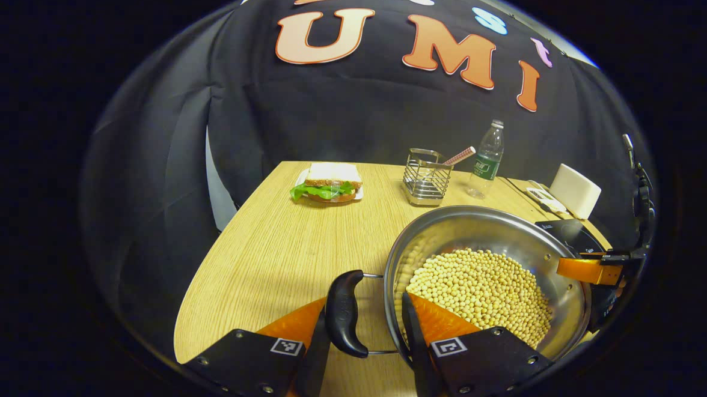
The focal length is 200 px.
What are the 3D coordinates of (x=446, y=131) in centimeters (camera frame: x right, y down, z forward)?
(33.6, -28.3, 60.8)

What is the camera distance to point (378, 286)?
19.8cm

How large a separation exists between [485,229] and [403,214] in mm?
155

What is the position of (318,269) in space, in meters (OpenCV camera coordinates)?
(-0.044, 0.098, 0.216)

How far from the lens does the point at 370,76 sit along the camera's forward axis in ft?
1.65

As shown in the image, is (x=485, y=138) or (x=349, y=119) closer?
(x=485, y=138)

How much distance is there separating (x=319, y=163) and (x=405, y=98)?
40.4 cm

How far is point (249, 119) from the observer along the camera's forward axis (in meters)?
0.58

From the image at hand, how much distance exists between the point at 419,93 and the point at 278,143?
1.768 ft

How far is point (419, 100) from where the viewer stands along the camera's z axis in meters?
0.55

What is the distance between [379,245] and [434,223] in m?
0.10

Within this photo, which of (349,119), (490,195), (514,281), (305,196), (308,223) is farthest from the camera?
(349,119)

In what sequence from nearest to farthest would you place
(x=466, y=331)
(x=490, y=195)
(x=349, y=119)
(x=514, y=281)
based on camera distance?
(x=466, y=331) < (x=514, y=281) < (x=490, y=195) < (x=349, y=119)

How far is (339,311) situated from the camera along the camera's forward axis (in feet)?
0.33

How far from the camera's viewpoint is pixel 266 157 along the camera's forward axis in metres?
0.69

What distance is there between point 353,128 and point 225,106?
0.48 m

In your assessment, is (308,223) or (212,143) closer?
(308,223)

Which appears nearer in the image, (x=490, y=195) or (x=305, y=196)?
(x=305, y=196)

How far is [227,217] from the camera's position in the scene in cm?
65.5

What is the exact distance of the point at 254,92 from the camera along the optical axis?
0.52m

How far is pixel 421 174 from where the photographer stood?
0.37 metres

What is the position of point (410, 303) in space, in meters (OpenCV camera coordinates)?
(0.041, 0.087, 0.117)

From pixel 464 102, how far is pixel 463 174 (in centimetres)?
31.0
